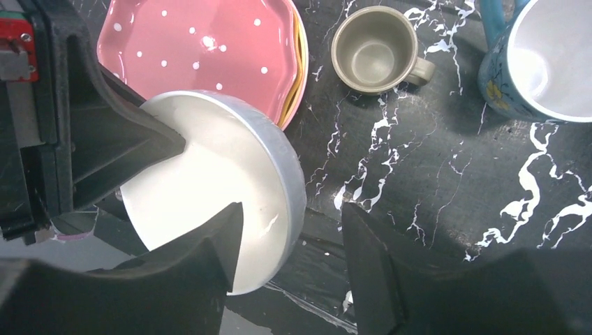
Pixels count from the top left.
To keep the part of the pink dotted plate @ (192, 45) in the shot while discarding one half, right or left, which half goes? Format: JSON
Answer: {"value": "right"}
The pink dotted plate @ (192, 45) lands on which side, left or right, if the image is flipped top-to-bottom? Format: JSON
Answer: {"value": "left"}
